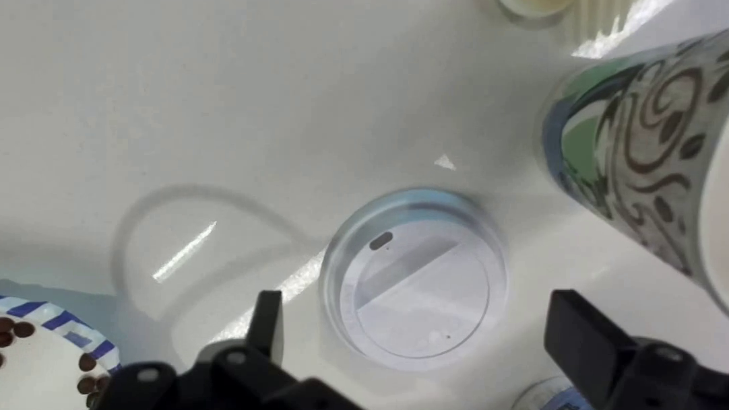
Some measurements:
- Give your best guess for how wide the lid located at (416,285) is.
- That'd be about 9 cm.
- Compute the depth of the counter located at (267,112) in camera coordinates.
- 21 cm or so.
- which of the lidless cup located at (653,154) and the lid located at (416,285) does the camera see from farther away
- The lid sits farther back.
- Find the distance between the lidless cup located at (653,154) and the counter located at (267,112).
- My estimate is 14 cm.
